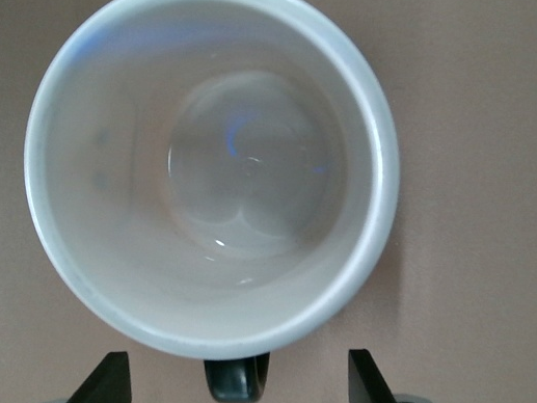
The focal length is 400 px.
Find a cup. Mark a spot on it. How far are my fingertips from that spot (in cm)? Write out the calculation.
Where the fingertips would meet: pixel (239, 358), depth ≈ 16.4 cm
Cup: pixel (212, 149), depth ≈ 18.3 cm
Ahead = object depth - fingertip depth = 18.3 - 16.4 = 1.9 cm
Right of the fingertips ≈ -1.4 cm
Down from the fingertips ≈ -8.9 cm
Distance = √(ahead² + right² + down²) = √(1.9² + (-1.4)² + (-8.9)²) = 9.2 cm
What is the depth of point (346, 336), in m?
0.190
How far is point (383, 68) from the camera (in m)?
0.172
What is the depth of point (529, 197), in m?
0.174
